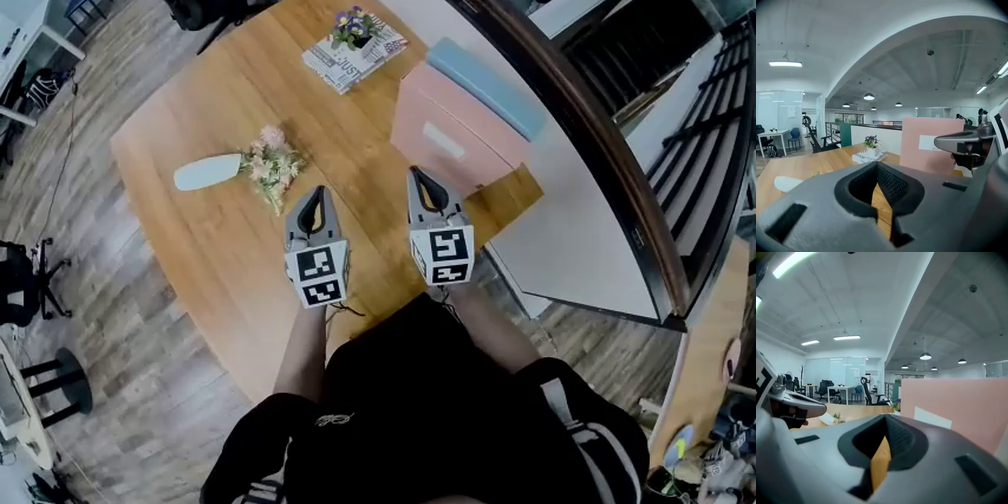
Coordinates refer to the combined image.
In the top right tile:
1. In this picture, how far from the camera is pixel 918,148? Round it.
Approx. 0.3 m
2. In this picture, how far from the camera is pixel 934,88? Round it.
Approx. 4.3 m
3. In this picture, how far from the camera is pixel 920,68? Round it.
Approx. 2.7 m
